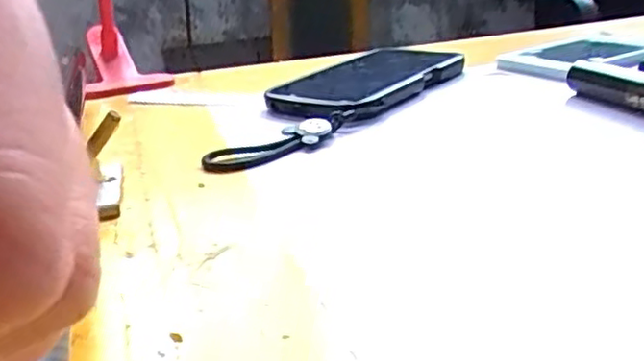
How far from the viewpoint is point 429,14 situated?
155.9 cm

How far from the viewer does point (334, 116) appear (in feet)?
1.28

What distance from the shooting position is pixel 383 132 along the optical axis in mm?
412

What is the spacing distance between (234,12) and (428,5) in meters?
0.45

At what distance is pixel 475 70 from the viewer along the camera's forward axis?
513mm

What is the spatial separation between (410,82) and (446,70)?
0.174 ft

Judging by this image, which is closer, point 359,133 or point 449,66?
point 359,133

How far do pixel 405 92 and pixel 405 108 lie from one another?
0.040 feet

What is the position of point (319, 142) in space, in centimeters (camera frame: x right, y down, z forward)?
(-0.1, -2.1, 36.3)

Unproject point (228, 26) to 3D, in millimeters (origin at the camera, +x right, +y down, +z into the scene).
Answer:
(-207, -340, 1453)

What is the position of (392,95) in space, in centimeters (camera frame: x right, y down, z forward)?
(4.5, -5.4, 42.2)

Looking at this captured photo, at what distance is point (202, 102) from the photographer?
0.47 meters

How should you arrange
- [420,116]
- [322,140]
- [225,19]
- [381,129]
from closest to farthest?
[322,140] → [381,129] → [420,116] → [225,19]

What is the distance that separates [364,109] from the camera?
399 millimetres

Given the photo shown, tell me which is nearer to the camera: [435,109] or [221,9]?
[435,109]

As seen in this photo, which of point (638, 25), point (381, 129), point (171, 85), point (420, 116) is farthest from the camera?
point (638, 25)

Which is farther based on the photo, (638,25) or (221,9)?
(221,9)

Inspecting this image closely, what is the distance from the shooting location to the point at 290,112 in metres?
0.42

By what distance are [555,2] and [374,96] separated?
41.49 inches

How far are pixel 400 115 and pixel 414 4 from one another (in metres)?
1.15

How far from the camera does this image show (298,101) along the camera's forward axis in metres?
0.42

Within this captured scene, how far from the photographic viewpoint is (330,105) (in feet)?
1.31

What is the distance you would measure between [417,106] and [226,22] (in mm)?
1062
